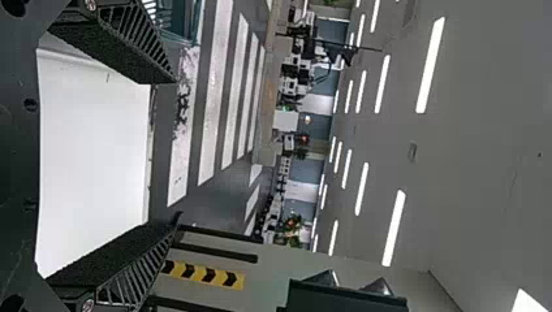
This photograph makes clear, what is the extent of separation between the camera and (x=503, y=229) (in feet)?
6.899

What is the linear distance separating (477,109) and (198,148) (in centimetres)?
282.6

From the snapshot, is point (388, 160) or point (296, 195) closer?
point (388, 160)

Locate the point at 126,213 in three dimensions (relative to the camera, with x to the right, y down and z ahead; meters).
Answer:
(-0.326, 0.130, 0.613)

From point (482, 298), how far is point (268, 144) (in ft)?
19.633

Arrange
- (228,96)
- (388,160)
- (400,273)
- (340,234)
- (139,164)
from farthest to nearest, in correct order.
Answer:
(340,234), (388,160), (228,96), (400,273), (139,164)

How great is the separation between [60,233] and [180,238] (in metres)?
2.669

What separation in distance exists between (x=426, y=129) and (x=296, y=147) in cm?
996.6

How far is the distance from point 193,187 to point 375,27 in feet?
23.093

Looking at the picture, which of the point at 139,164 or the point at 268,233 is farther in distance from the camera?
the point at 268,233

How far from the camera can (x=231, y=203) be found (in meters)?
5.249

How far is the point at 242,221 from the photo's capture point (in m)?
6.953

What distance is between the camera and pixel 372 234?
204.68 inches

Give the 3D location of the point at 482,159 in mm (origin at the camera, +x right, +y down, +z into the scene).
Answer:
(1825, 41, 2477)

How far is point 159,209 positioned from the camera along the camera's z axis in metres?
2.415

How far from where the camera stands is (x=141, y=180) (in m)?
0.652

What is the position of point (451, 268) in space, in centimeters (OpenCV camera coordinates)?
(166.2, 108.5, 265.9)

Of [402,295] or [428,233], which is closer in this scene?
[402,295]

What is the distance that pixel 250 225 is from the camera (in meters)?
8.530

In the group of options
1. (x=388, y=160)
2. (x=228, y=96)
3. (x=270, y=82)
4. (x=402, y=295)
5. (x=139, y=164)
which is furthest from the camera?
(x=270, y=82)

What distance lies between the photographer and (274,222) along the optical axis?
10.114 meters

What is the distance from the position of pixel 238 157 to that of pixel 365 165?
3.066m

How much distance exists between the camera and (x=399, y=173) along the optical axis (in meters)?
4.394
